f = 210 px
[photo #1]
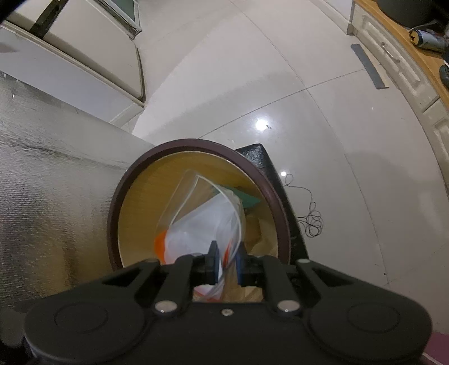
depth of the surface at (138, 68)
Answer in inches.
Approximately 36.4 inches.
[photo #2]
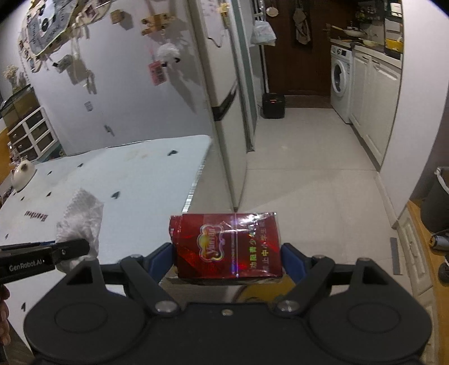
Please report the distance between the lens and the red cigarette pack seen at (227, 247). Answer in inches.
Approximately 4.9 inches.
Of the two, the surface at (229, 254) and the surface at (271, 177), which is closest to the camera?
The surface at (229, 254).
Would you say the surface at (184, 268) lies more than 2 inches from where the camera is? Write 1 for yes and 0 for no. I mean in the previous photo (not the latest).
1
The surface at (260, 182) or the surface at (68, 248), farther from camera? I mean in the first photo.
The surface at (68, 248).
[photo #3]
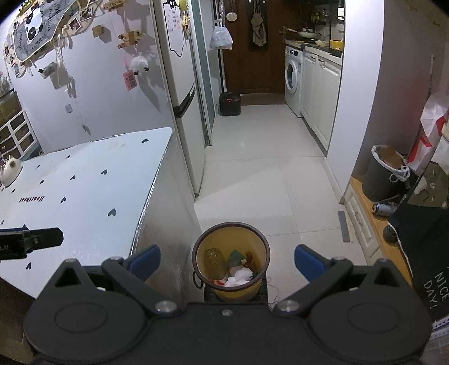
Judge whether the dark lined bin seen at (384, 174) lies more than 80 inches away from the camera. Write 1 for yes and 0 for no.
0
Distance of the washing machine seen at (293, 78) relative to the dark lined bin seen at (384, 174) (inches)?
Approximately 67.0 inches.
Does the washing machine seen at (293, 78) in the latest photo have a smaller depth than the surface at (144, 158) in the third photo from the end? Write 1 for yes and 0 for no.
0
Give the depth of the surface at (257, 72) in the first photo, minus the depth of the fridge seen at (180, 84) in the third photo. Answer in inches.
-10.4 inches.
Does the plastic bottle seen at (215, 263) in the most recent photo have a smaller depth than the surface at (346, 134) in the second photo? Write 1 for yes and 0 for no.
1
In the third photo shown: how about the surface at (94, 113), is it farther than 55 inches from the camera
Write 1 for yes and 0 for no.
0
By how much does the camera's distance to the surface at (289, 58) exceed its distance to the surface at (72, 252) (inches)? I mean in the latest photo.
Approximately 67.2 inches.
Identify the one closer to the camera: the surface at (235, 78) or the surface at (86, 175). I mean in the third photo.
The surface at (86, 175).
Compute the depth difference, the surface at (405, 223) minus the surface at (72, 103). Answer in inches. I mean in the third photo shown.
Approximately -5.8 inches.
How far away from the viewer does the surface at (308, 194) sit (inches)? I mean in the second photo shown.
Approximately 53.5 inches.
